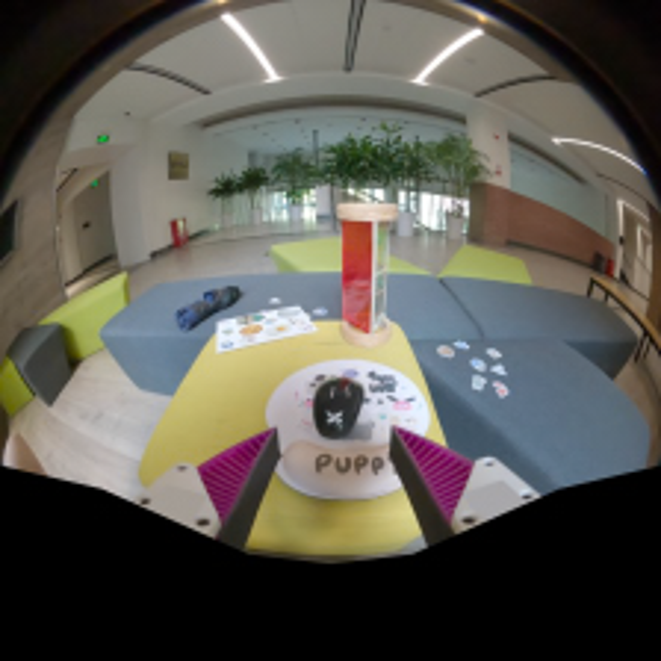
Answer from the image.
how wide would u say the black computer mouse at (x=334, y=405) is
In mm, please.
That'd be about 54 mm.
